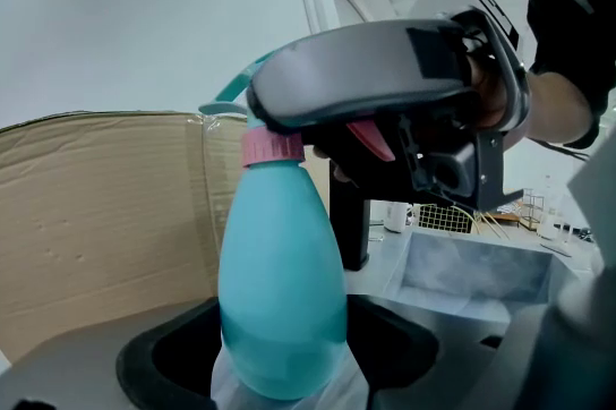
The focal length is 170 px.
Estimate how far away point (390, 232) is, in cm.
37.3
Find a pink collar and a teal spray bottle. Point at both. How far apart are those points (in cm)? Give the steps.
Pink collar: at (270, 146), depth ~ 6.5 cm
Teal spray bottle: at (281, 289), depth ~ 6.1 cm
Gap across the image ~ 5.5 cm
Depth gap = 6.5 - 6.1 = 0.4 cm
Straight-line distance = sqrt(gap across the image**2 + depth gap**2) = sqrt(5.5**2 + 0.4**2) = 5.5 cm
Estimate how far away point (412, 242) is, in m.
0.342
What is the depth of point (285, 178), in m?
0.066
